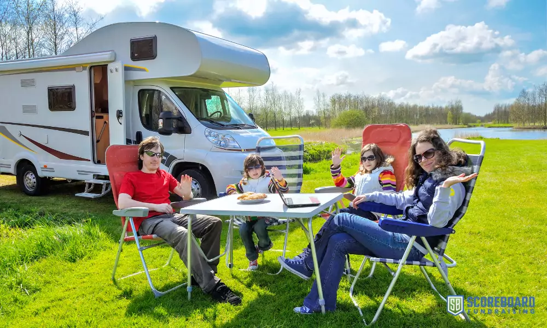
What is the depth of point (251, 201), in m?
3.303
